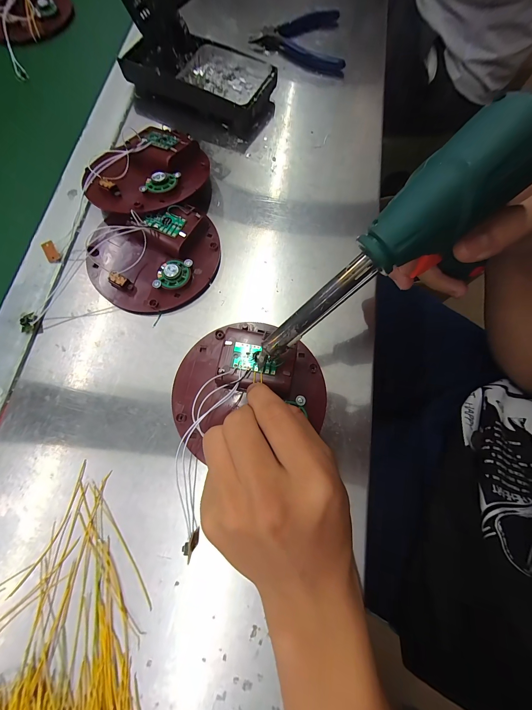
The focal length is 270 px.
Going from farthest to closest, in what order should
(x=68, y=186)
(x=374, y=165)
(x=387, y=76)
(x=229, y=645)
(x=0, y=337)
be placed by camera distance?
(x=387, y=76) → (x=374, y=165) → (x=68, y=186) → (x=0, y=337) → (x=229, y=645)

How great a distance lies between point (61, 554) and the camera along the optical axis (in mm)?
187

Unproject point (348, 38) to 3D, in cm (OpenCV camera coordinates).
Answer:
(11.6, -44.2, 37.2)

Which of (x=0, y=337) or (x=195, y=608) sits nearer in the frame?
(x=195, y=608)

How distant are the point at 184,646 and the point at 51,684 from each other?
8.3 centimetres

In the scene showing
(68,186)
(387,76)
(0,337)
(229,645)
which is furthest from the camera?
(387,76)

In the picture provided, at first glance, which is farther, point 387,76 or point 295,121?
point 387,76

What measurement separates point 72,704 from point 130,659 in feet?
0.127

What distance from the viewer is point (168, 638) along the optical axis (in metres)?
0.175

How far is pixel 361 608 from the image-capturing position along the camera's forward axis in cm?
15.3

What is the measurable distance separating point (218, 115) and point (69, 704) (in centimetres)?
50.8

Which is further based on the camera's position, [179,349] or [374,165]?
[374,165]

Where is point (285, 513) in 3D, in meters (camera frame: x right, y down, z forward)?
(0.009, 0.072, 0.122)

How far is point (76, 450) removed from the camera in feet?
0.675

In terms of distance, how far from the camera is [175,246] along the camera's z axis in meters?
0.238

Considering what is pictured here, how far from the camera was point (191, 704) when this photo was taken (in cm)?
16.7

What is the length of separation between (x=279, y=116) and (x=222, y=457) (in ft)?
1.247

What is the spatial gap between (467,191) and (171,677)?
0.325 metres

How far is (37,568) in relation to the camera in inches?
7.26

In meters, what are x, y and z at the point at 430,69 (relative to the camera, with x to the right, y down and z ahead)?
(0.332, -0.575, 0.537)

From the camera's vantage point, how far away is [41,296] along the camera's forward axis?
243 millimetres

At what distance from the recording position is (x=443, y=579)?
0.826 ft

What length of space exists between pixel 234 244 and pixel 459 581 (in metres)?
0.383
